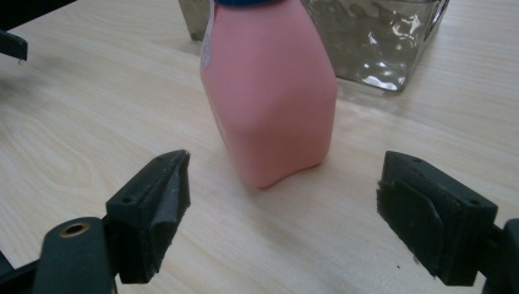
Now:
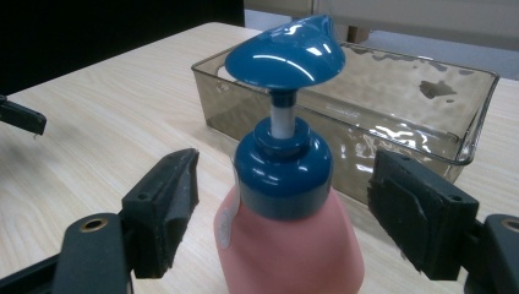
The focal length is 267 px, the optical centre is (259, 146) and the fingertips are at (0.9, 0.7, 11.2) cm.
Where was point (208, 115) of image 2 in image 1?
[194, 31]
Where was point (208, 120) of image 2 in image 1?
[193, 35]
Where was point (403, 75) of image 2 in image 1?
out of view
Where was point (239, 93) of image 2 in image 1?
out of view
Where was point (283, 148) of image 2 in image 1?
out of view
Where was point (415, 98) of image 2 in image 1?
out of view
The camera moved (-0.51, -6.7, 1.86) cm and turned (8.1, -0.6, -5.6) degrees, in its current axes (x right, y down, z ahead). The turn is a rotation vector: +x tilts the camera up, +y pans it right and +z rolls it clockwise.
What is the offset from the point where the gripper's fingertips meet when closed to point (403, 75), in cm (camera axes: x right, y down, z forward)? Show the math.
In image 1: out of view, so can't triangulate
Depth by eye ≈ 29.6 cm
Right of the camera ≈ 16.1 cm
Down from the camera ≈ -8.0 cm
Offset = (right, down, depth) - fingertips = (16.1, -8.0, 29.6) - (0.9, 0.7, 11.2) = (15.2, -8.7, 18.4) cm
Between the fingers? no
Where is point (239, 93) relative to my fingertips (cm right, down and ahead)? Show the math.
In image 1: out of view, so can't triangulate
Depth by eye ≈ 25.4 cm
Right of the camera = (x - centre x) · depth / focal length = (239 - 259) · 25.4 / 267 = -1.9 cm
Down from the camera = (y - centre y) · depth / focal length = (93 - 146) · 25.4 / 267 = -5.0 cm
Offset = (right, down, depth) - fingertips = (-1.9, -5.0, 25.4) - (0.9, 0.7, 11.2) = (-2.8, -5.7, 14.2) cm
Between the fingers? no
